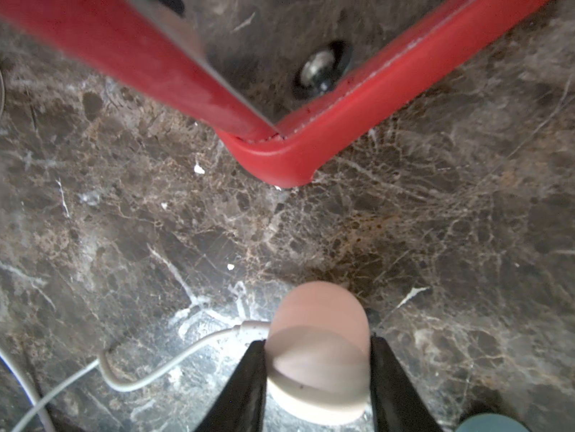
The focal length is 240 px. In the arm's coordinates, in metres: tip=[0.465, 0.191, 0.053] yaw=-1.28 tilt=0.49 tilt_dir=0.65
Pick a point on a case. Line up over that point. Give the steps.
Case: at (319, 374)
Where the gripper would land: (319, 352)
Error right in the image: about 0.002 m
Error up in the image: about 0.001 m
Image right, in the arm's axes = (cos(yaw), sin(yaw)) = (cos(-1.28), sin(-1.28)) = (0.287, -0.958)
Image up, in the arm's axes = (-sin(yaw), cos(yaw)) = (0.958, 0.287)
Move = error right * image right + error up * image up = 0.002 * (0.287, -0.958) + 0.001 * (0.958, 0.287) = (0.002, -0.002) m
Target = tip + move = (0.465, 0.191) + (0.002, -0.002) = (0.467, 0.189) m
Length of the move = sqrt(0.002^2 + (-0.002)^2) = 0.003 m
Lined up before moving (within 0.02 m)? 0.003 < 0.02, so yes
